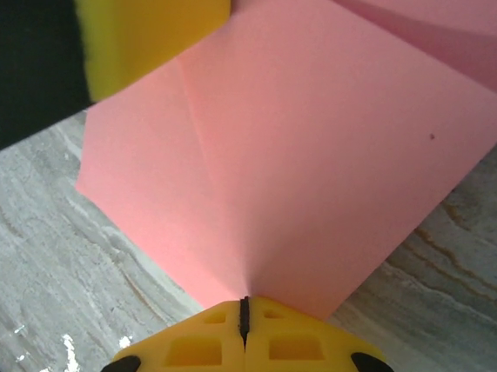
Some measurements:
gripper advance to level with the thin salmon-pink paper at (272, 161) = 0.7 centimetres
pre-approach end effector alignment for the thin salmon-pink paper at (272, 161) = right: 0.7 centimetres, up: 4.3 centimetres
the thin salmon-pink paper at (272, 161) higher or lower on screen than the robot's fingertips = higher
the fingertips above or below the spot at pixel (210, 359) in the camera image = above
